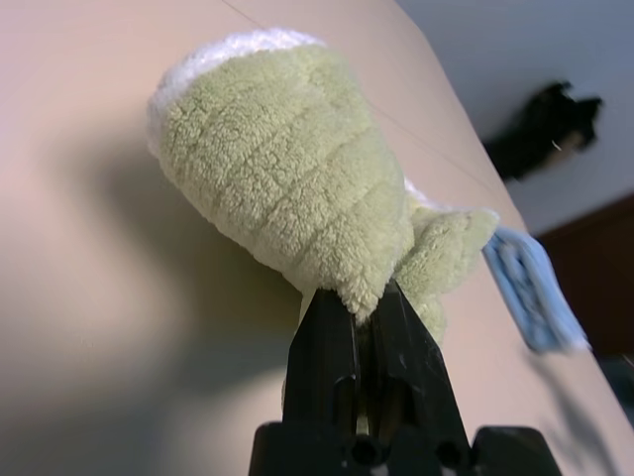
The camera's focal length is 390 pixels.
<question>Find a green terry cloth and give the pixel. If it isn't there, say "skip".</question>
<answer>(288, 199)</answer>
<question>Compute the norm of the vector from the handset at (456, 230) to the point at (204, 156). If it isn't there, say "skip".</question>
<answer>skip</answer>
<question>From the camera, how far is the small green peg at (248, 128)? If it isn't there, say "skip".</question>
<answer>skip</answer>
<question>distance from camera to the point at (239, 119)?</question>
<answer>around 0.098 m</answer>
